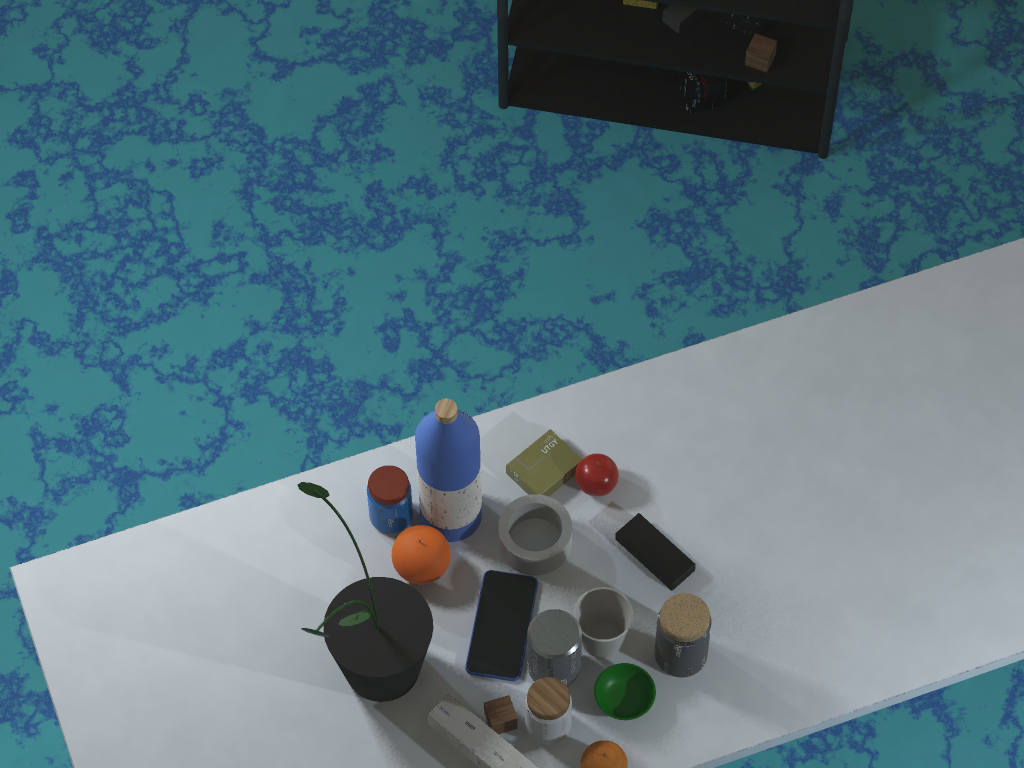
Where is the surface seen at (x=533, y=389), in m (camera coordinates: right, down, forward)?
(0.037, 0.009, 5.226)

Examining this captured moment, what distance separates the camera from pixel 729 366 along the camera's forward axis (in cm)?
443.2

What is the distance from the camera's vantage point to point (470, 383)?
5232mm

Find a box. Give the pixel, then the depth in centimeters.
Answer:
(544,465), 432.1 centimeters

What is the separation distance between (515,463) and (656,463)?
0.205m

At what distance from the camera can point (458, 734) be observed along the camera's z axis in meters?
4.112

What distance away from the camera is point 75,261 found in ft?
17.577

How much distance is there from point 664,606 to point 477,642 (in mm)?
282

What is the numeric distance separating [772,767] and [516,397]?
0.798 metres

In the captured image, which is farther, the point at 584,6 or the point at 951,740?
the point at 584,6

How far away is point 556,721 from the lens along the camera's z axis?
13.363 ft

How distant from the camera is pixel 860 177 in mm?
5437

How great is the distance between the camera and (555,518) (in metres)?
4.281

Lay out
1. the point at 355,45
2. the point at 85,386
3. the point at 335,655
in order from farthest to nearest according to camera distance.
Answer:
the point at 355,45 → the point at 85,386 → the point at 335,655

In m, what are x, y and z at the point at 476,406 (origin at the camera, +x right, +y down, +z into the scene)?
(-0.061, 0.039, 5.210)

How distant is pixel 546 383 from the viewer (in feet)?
17.163

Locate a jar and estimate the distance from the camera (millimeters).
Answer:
[389, 499], 4213 millimeters

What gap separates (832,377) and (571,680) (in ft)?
2.039

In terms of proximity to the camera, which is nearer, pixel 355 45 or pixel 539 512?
pixel 539 512
